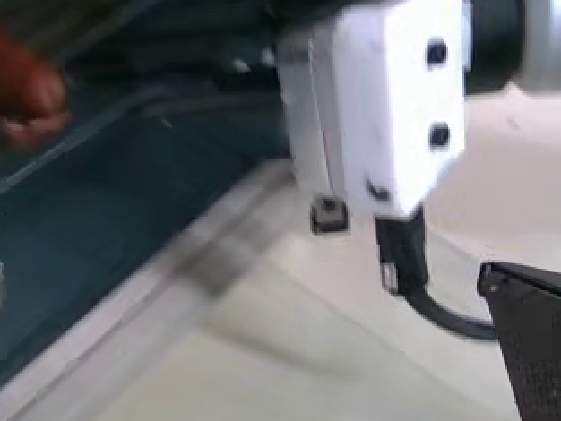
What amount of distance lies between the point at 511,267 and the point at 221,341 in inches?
7.22

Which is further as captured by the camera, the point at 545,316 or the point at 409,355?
the point at 409,355

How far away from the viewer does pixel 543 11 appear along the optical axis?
0.206 m

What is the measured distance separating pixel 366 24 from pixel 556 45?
8.1 cm

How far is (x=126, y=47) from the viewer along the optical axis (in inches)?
8.53

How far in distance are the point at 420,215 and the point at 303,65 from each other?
0.052 meters

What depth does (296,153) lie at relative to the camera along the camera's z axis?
175 mm

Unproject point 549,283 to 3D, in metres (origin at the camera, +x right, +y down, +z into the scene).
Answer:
(0.033, 0.009, 0.092)

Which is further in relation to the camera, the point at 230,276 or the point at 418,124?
the point at 230,276

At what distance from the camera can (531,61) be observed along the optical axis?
213mm

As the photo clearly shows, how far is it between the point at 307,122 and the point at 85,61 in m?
0.092

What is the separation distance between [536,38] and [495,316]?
129mm

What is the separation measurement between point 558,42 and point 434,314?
0.083m

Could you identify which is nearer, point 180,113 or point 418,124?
point 418,124

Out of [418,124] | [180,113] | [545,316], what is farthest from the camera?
[180,113]

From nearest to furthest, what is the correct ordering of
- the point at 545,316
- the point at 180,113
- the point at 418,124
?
the point at 545,316 < the point at 418,124 < the point at 180,113

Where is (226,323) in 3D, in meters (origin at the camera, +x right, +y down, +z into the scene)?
(-0.021, 0.044, 0.277)

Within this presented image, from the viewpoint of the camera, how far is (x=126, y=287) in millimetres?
245

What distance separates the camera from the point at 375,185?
0.166 meters

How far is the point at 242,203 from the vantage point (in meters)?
0.290

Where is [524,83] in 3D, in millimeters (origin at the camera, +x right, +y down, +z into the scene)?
(71, -38, 221)

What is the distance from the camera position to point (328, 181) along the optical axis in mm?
173

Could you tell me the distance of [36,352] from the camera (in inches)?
8.78
